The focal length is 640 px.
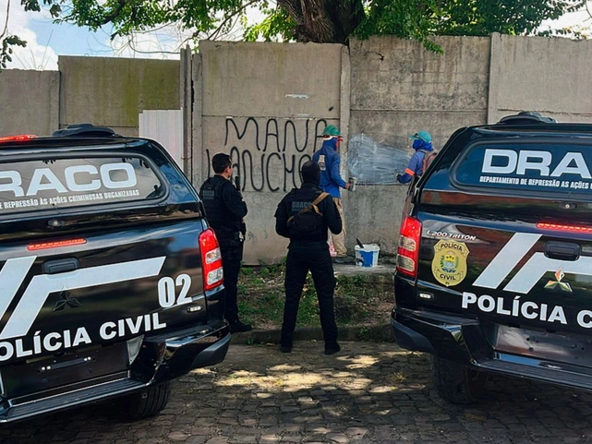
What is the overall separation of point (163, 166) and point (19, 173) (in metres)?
0.82

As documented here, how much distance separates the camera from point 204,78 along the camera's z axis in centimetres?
856

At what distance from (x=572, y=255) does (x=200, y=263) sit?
2086 mm

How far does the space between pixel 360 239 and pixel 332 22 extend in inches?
123

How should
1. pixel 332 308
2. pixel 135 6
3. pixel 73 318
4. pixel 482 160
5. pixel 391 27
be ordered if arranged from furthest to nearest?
pixel 135 6
pixel 391 27
pixel 332 308
pixel 482 160
pixel 73 318

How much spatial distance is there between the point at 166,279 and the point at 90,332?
1.61 feet

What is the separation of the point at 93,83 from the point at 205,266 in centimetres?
608

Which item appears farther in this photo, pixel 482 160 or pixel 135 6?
pixel 135 6

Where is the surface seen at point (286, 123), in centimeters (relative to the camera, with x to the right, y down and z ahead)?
(-13, -134, 869)

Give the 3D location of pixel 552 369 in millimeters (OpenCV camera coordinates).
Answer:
(1448, 833, 3626)

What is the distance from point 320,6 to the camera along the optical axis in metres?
8.91

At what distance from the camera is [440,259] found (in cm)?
390

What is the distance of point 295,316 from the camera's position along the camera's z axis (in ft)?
19.2

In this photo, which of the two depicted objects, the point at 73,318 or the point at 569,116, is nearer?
the point at 73,318

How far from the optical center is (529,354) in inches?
146

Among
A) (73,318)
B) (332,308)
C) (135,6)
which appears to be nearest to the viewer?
(73,318)

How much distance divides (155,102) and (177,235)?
5764 mm

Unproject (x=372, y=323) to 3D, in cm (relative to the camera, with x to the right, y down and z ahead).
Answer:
(78, 104, 658)

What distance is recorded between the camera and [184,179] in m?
3.92

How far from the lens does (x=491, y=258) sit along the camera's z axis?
3.73 m

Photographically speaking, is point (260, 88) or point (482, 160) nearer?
point (482, 160)

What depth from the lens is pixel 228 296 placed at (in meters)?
6.35

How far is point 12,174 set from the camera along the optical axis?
3.41 meters
